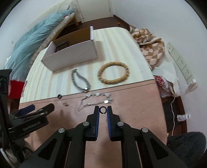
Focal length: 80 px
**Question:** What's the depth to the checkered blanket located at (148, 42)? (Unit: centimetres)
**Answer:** 52.8 centimetres.

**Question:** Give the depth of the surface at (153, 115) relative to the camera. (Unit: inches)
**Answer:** About 5.6 inches.

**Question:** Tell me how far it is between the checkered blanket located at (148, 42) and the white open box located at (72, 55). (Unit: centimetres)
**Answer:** Best guess: 65.7 centimetres.

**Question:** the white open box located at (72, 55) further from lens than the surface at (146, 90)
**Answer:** Yes

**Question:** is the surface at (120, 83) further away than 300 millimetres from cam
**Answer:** No

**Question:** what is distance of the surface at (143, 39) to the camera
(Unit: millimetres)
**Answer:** 555 millimetres, roughly.

